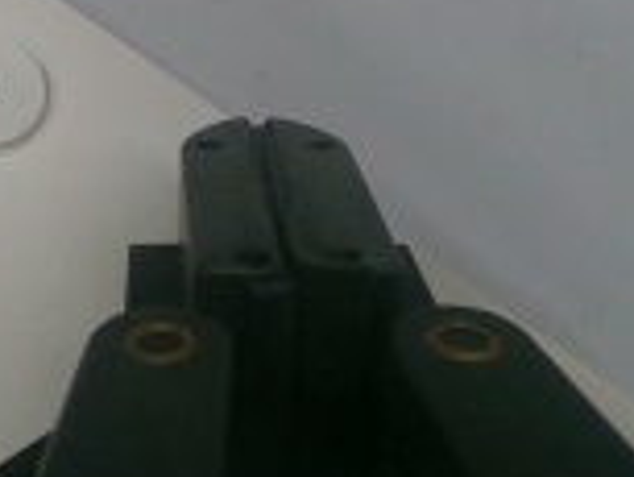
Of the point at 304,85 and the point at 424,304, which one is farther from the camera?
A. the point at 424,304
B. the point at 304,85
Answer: B
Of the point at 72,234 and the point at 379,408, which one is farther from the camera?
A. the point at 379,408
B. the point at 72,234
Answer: B
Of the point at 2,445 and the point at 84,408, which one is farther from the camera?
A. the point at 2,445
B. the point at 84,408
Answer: A
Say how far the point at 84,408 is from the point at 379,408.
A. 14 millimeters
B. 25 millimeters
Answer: B
